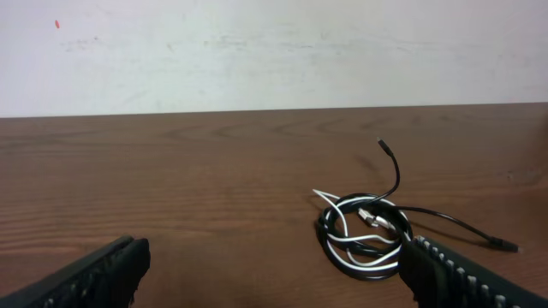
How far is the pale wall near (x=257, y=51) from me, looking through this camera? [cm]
55.3
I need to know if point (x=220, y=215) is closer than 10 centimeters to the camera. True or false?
false
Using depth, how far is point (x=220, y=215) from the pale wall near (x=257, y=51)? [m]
0.352
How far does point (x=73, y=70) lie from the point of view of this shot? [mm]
500
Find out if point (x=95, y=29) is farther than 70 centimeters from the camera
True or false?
false
